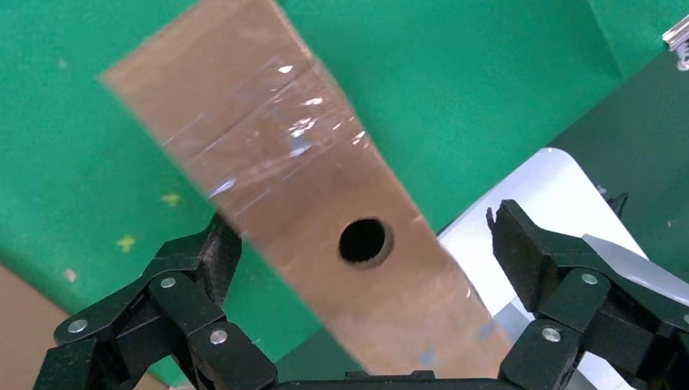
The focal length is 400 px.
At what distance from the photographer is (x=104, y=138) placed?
0.321 m

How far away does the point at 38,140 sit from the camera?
311mm

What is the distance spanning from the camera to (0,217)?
321 mm

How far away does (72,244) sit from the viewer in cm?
34.1

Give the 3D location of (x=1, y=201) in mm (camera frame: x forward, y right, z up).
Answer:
(317, -280, -6)

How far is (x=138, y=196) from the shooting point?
0.340m

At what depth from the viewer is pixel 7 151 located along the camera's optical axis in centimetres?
30.8

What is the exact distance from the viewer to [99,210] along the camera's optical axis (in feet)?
1.104

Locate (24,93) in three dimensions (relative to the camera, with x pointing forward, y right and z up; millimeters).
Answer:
(301, -248, 79)

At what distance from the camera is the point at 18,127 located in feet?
1.006

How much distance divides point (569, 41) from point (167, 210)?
1.329 ft

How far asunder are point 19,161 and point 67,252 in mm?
85

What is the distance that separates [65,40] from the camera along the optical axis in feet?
0.977

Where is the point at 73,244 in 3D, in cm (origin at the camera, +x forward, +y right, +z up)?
(34.1, -23.7, -4.3)

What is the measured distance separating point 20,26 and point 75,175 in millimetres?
116

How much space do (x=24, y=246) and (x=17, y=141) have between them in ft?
0.297

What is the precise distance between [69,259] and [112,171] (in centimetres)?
9.0
